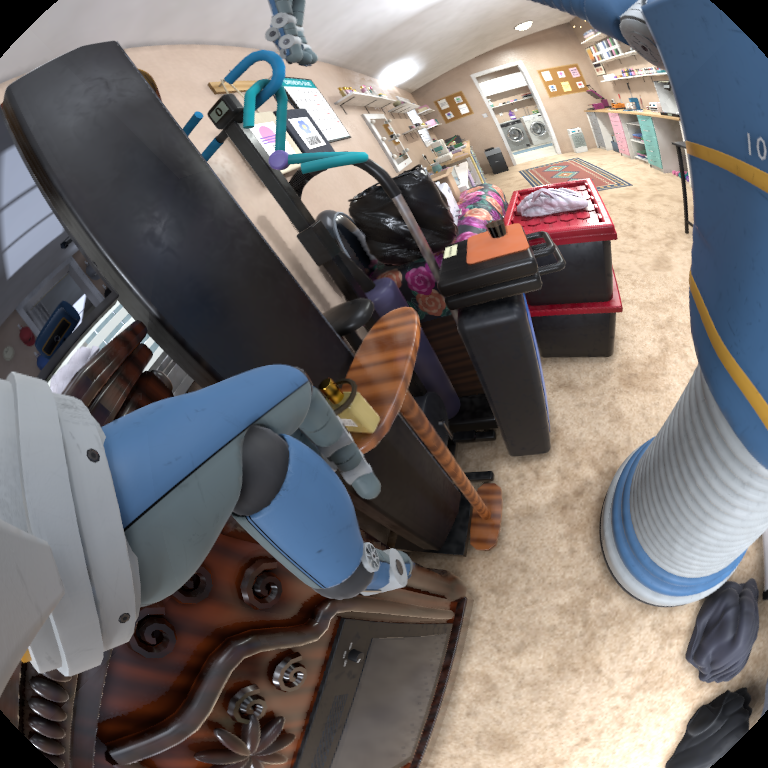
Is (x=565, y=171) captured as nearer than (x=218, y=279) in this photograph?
No

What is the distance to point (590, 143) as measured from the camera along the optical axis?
11.920 feet

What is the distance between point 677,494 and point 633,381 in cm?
90.8

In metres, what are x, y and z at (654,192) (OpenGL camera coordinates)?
(2.891, 2.047, -1.841)

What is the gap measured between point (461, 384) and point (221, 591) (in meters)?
1.341

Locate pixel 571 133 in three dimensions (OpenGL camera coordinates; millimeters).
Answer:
(3478, 4647, -3481)

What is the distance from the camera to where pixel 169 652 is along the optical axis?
6.44 inches

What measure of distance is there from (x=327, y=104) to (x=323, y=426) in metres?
2.120

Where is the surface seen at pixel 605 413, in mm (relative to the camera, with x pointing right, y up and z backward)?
(950, -127, -1058)

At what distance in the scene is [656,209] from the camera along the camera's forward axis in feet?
5.478

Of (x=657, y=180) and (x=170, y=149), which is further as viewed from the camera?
(x=657, y=180)

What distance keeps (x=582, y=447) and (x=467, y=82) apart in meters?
6.445

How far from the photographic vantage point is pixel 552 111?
3.447 m

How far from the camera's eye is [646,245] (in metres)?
1.497

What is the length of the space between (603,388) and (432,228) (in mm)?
1020

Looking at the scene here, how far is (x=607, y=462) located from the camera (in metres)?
0.930

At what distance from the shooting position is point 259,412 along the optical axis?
4.73 inches

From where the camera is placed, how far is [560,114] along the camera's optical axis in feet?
11.256

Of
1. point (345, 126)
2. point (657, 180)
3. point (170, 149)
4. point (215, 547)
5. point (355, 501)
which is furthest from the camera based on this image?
point (657, 180)

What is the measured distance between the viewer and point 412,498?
0.850m

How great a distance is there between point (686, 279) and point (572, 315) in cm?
111.5

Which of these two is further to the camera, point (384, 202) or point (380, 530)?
point (380, 530)

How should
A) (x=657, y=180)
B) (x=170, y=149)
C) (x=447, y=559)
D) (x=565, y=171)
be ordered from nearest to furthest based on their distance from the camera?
(x=170, y=149) < (x=447, y=559) < (x=657, y=180) < (x=565, y=171)
